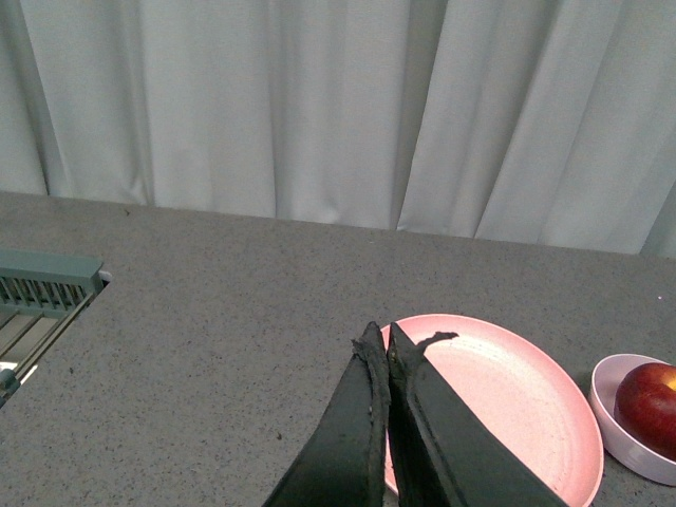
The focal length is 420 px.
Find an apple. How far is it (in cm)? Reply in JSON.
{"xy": [646, 393], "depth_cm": 36.3}
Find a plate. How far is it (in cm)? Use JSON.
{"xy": [520, 393], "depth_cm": 42.2}
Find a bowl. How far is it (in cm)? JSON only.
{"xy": [639, 458], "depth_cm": 35.2}
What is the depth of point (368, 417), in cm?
6.9
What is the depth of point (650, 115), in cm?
55.9
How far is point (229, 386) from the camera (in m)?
0.421
